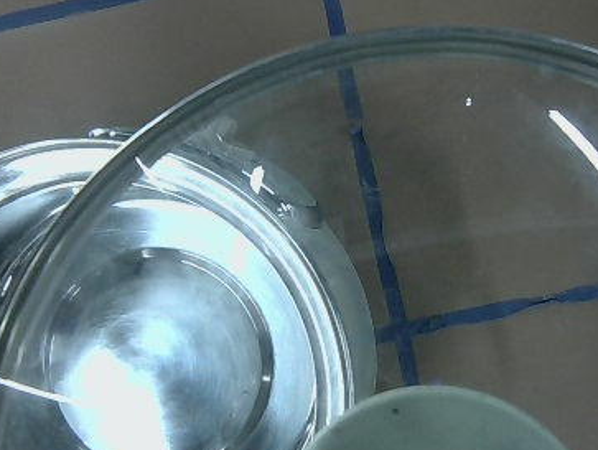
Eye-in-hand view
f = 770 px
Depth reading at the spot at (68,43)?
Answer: 495 millimetres.
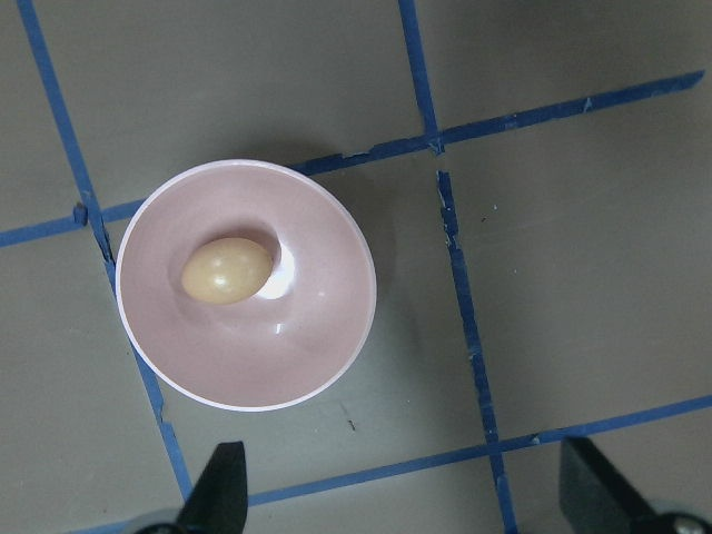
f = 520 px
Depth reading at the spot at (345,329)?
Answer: 326 millimetres.
